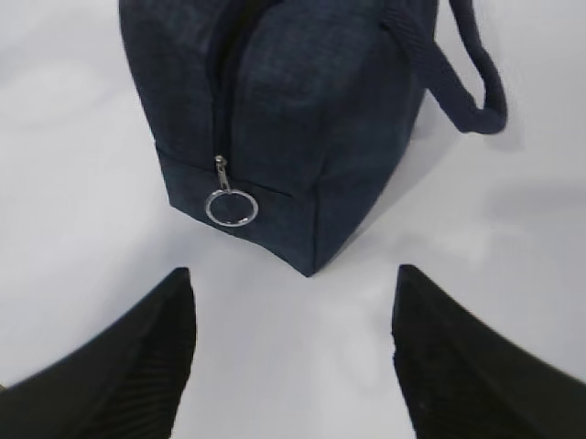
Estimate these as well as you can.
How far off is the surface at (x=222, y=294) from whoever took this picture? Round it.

33 centimeters

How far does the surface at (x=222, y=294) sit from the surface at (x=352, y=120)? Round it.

18 centimeters

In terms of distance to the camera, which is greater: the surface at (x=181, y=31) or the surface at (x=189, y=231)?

The surface at (x=189, y=231)

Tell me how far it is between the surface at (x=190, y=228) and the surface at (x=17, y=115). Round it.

33 centimeters

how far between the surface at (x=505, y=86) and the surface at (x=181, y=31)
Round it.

29 centimeters

